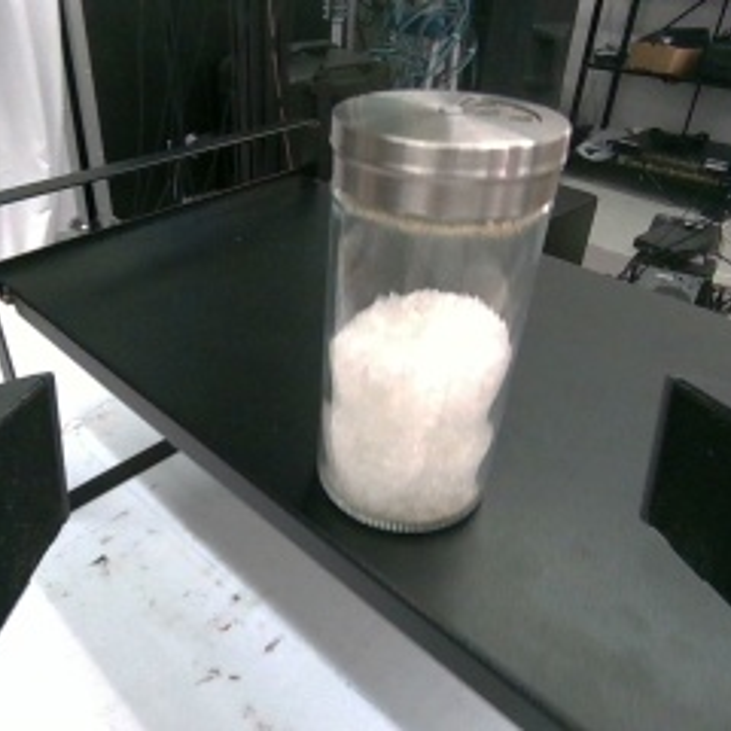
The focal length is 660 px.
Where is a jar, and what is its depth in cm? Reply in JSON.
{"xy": [446, 156], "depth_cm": 11.9}
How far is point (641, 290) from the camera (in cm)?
28.5
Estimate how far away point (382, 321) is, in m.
0.141
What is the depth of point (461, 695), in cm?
28.7
